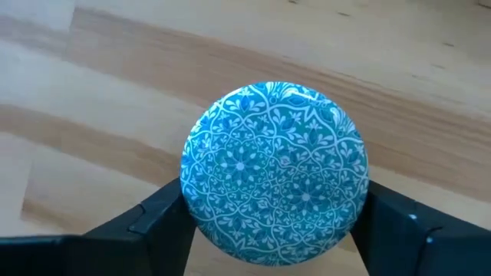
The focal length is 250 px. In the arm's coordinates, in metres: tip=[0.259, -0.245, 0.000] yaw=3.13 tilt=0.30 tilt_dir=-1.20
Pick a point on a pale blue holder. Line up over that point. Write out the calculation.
Pale blue holder: at (275, 175)
Going straight down, the gripper lands at: (274, 180)
Offset right in the image: about 0.001 m
Offset up in the image: about 0.010 m
Image right, in the arm's axes = (cos(yaw), sin(yaw)) = (cos(3.13), sin(3.13)) = (-1.000, 0.012)
Image up, in the arm's axes = (-sin(yaw), cos(yaw)) = (-0.012, -1.000)
Move = offset right * image right + offset up * image up = 0.001 * (-1.000, 0.012) + 0.010 * (-0.012, -1.000) = (-0.001, -0.010) m
Target = tip + move = (0.259, -0.245) + (-0.001, -0.010) = (0.258, -0.255) m
Length of the move = sqrt((-0.001)^2 + (-0.010)^2) = 0.010 m
Lined up before the move (within 0.02 m)? 0.010 < 0.02, so yes
